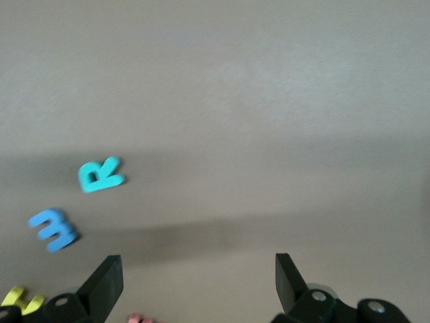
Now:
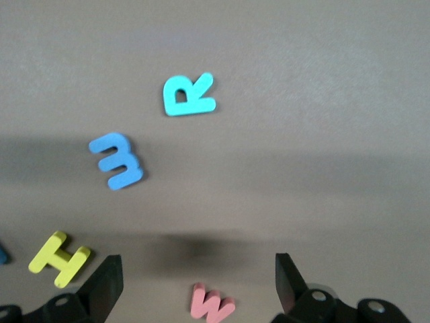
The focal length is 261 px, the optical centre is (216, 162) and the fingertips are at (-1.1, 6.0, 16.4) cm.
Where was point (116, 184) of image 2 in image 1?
[54, 248]
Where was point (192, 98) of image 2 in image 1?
[101, 177]
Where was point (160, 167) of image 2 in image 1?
[90, 228]
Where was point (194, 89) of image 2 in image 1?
[102, 171]
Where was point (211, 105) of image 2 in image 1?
[117, 181]
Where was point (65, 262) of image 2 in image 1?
[24, 308]
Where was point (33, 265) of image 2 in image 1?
out of view
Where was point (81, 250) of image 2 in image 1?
[36, 299]
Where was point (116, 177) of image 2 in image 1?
[53, 243]
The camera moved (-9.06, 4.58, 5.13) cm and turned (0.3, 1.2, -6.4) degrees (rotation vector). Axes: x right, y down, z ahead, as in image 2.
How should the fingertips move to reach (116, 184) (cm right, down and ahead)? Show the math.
In image 1: (54, 248)
Lens distortion: small
Without the rotation = (54, 248) rotated by (-0.3, -1.2, 6.4) degrees = (37, 232)
Shift in x = 37 - 116 = -79 px
Pixels from centre = 37 - 216 = -179 px
Depth = (focal length * move right - pixels from centre * move ahead) / shift = (261 * (-9.06) - (-179) * 5.13) / (-79) = (-2364.66 - (-918.27)) / (-79) = -1446.39 / (-79) = 18.3 cm
Right of the camera = (x - centre x) * depth / focal length = (116 - 216) * 18.3 / 261 = -7.0 cm
Down from the camera = (y - centre y) * depth / focal length = (184 - 162) * 18.3 / 261 = 1.5 cm
Offset = (right, down, depth) - fingertips = (-7.0, 1.5, 18.3) - (-1.1, 6.0, 16.4) = (-5.9, -4.5, 1.9) cm
Is that point where the fingertips would close? no
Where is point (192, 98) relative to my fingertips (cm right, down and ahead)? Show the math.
In image 1: (101, 177)
Lens distortion: small
Without the rotation = (101, 177) rotated by (-0.3, -1.2, 6.4) degrees = (93, 165)
Shift in x = 93 - 192 = -99 px
Pixels from centre = 93 - 216 = -123 px
Depth = (focal length * move right - pixels from centre * move ahead) / shift = (261 * (-9.06) - (-123) * 5.13) / (-99) = (-2364.66 - (-630.99)) / (-99) = -1733.67 / (-99) = 17.5 cm
Right of the camera = (x - centre x) * depth / focal length = (192 - 216) * 17.5 / 261 = -1.6 cm
Down from the camera = (y - centre y) * depth / focal length = (98 - 162) * 17.5 / 261 = -4.3 cm
Offset = (right, down, depth) - fingertips = (-1.6, -4.3, 17.5) - (-1.1, 6.0, 16.4) = (-0.5, -10.3, 1.1) cm
Is that point where the fingertips would close? no
